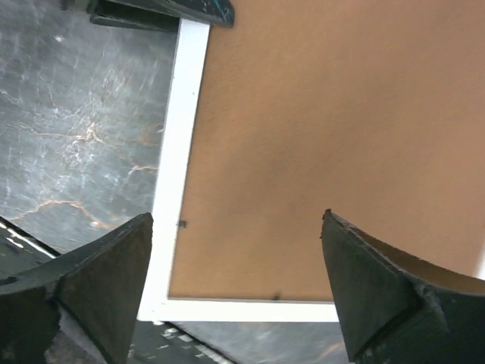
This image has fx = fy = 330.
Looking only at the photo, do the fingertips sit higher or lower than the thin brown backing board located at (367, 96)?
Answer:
lower
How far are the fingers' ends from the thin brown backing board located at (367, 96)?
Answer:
approx 0.205 m
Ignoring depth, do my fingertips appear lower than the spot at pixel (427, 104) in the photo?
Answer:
yes
